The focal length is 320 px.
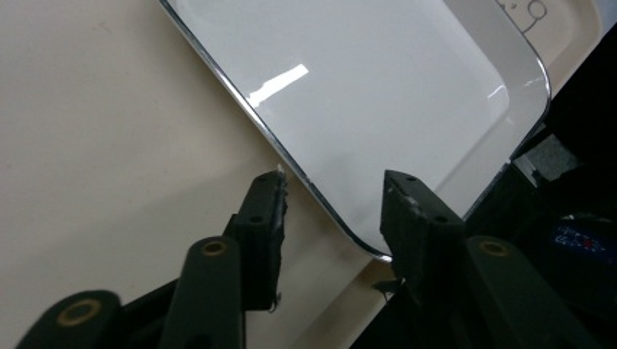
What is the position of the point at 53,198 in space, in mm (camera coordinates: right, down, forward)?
(-85, 8, 104)

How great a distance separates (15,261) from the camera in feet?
0.319

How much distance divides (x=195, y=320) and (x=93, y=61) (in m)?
0.112

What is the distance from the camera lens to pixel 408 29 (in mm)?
173

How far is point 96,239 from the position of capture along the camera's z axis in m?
0.106

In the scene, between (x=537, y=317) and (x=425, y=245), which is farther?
(x=425, y=245)

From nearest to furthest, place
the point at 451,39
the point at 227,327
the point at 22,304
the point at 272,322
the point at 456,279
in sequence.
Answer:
the point at 227,327 → the point at 456,279 → the point at 22,304 → the point at 272,322 → the point at 451,39

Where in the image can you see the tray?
(357,96)

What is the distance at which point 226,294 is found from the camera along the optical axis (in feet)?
0.178

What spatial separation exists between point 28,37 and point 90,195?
60mm

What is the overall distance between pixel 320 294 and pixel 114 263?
7.9 cm

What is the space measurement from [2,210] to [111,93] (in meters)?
0.050

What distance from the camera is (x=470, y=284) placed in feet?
0.204

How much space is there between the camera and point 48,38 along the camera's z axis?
0.366 ft

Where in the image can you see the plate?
(377, 87)

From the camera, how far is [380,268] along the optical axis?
14.6 cm

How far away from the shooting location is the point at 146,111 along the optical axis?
12.0cm

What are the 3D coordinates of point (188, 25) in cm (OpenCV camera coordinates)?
(-4.9, -6.1, 12.8)

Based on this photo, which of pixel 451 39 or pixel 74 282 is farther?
pixel 451 39
